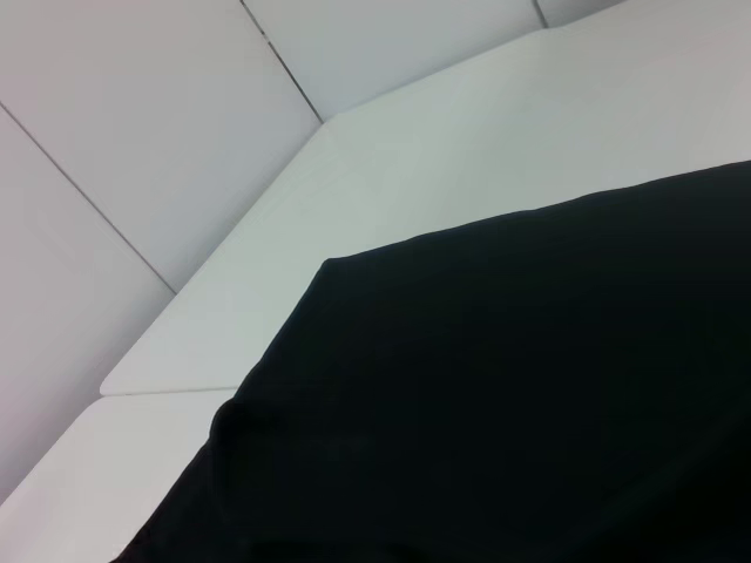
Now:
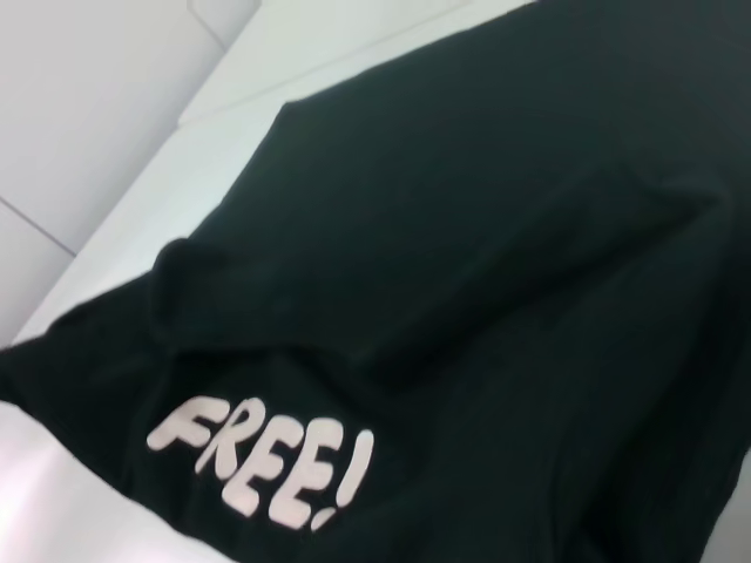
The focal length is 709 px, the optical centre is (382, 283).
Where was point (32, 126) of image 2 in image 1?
out of view
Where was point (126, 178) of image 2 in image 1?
[26, 451]
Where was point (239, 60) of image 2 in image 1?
[186, 317]
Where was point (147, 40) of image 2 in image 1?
[78, 283]
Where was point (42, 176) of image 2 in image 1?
out of view
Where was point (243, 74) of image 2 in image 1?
[186, 343]
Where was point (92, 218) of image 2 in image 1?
out of view
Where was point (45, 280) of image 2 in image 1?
out of view
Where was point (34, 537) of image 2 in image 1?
out of view
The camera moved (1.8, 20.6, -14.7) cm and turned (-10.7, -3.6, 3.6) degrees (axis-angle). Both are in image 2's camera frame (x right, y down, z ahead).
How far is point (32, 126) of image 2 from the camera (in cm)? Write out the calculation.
Same point in image 1: out of view, so can't triangulate
Depth: about 92.7 cm
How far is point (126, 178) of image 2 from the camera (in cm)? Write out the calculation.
Same point in image 1: (26, 451)
Lens distortion: small
Corrected for the turn = (26, 451) rotated by (10.7, 3.6, -3.6) degrees = (96, 332)
Shift in y = 332 - 178 = 154 px
Pixels from centre = 332 - 283 = 49 px
Depth = (focal length * move down - pixels from centre * move ahead) / shift = (709 * 20.6 - 49 * (-14.7)) / 154 = (14605.4 - (-720.3)) / 154 = 15325.7 / 154 = 99.5 cm
